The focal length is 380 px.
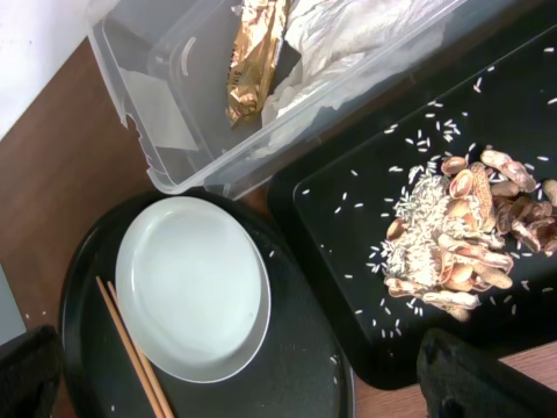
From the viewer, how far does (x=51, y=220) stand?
1.561 feet

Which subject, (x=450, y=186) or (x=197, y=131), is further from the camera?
(x=197, y=131)

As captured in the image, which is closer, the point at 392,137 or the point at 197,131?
the point at 392,137

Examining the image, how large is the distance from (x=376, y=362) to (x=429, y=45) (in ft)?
0.809

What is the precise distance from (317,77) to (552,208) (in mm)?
187

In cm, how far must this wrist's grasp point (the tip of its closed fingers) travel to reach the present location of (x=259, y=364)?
29.4

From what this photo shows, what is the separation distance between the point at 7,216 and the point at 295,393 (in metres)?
0.472

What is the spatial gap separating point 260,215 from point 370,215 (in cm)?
9.9

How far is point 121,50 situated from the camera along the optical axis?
0.317 metres

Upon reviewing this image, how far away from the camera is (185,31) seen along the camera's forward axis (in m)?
0.376

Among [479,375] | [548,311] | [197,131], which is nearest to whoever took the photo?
[479,375]

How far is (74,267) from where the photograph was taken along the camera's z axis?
0.433m

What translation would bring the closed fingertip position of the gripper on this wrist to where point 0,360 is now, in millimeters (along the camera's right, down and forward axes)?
(-43, -5, -27)

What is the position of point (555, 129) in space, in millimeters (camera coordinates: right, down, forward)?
(190, -55, 280)

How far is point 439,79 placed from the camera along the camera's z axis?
0.991 feet

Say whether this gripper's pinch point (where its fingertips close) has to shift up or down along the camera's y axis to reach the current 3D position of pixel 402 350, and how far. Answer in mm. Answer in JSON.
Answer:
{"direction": "down", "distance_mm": 80}

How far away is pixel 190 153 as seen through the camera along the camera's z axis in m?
0.341

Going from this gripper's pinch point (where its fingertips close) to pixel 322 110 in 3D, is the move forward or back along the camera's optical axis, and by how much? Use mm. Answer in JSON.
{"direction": "forward", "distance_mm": 191}

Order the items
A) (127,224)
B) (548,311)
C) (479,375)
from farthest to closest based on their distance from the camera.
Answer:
(127,224) → (548,311) → (479,375)

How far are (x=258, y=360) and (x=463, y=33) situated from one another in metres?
0.326

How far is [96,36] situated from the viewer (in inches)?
11.80

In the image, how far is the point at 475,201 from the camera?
29.2cm

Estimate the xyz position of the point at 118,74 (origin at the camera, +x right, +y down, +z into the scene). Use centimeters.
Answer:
(-13.2, -11.1, 29.7)

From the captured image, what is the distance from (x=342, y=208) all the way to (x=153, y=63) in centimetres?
24.0

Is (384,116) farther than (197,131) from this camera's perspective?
No

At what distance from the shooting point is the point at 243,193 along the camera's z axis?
362 mm

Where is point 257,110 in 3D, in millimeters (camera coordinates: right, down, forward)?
(-21, -90, 346)
